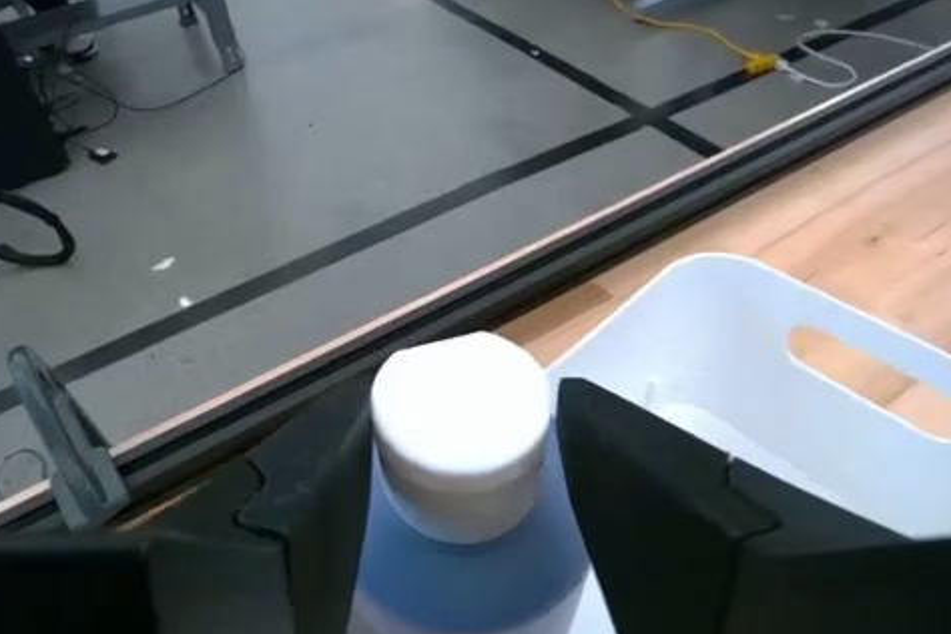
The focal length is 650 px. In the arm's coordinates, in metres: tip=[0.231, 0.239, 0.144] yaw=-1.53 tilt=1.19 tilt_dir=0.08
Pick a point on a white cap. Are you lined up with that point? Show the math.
White cap: pixel (458, 408)
Spot straight below the gripper: (470, 411)
Gap right in the picture ~ -0.002 m
Gap up in the picture ~ -0.012 m
Picture right, in the arm's axes = (cos(yaw), sin(yaw)) = (cos(-1.53), sin(-1.53)) = (0.041, -0.999)
Picture up, in the arm's axes = (-sin(yaw), cos(yaw)) = (0.999, 0.041)
Move = gap right * picture right + gap up * picture up = -0.002 * (0.041, -0.999) + (-0.012) * (0.999, 0.041) = (-0.012, 0.002) m
New position = tip + move = (0.231, 0.239) + (-0.012, 0.002) = (0.219, 0.241) m
Length of the move = sqrt((-0.012)**2 + 0.002**2) = 0.012 m
Lined up (within 0.02 m)? 0.012 < 0.02, so yes
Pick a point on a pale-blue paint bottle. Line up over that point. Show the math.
Pale-blue paint bottle: pixel (462, 474)
Spot straight below the gripper: (470, 411)
Gap right in the picture ~ -0.002 m
Gap up in the picture ~ -0.021 m
Picture right, in the arm's axes = (cos(yaw), sin(yaw)) = (cos(-1.53), sin(-1.53)) = (0.041, -0.999)
Picture up, in the arm's axes = (-sin(yaw), cos(yaw)) = (0.999, 0.041)
Move = gap right * picture right + gap up * picture up = -0.002 * (0.041, -0.999) + (-0.021) * (0.999, 0.041) = (-0.021, 0.001) m
New position = tip + move = (0.231, 0.239) + (-0.021, 0.001) = (0.210, 0.240) m
Length of the move = sqrt((-0.021)**2 + 0.001**2) = 0.021 m
Already lined up (within 0.02 m)? 0.021 >= 0.02, so no
